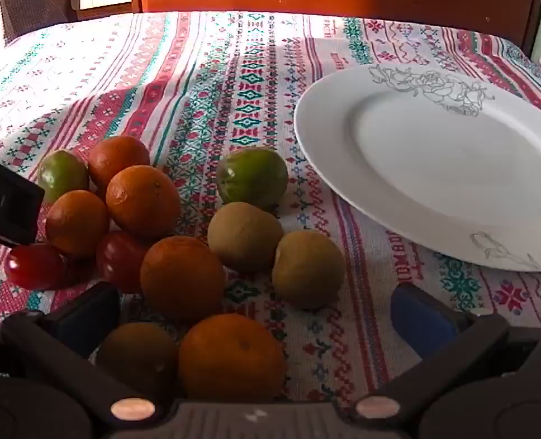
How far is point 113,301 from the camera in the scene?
0.422 ft

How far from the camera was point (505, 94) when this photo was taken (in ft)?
0.897

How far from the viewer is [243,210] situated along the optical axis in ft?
0.533

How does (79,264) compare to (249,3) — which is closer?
(79,264)

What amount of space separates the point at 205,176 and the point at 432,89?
0.183 m

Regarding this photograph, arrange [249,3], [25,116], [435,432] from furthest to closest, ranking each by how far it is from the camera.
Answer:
1. [249,3]
2. [25,116]
3. [435,432]

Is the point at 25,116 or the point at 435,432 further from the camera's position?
the point at 25,116

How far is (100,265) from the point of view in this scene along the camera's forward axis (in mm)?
153

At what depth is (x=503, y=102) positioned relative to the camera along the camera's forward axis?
0.879 ft

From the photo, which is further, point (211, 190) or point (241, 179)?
point (211, 190)

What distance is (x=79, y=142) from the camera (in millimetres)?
234

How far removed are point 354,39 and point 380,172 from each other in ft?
0.688

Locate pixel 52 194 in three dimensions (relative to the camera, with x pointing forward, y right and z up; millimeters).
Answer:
(177, -102, 11)

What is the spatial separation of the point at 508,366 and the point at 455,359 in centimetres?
2.0

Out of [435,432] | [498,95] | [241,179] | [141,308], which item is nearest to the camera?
[435,432]

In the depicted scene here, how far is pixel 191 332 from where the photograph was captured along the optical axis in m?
0.121

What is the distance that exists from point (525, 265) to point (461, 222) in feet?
0.128

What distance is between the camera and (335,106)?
0.247 meters

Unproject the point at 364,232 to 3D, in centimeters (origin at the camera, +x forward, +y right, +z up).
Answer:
(18.0, 4.1, -0.6)

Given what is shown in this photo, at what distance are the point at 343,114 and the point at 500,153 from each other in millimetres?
104

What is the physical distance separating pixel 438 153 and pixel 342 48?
0.529 feet

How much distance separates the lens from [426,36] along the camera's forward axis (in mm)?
368

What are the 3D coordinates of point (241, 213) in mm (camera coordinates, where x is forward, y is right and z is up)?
(161, -11, 2)
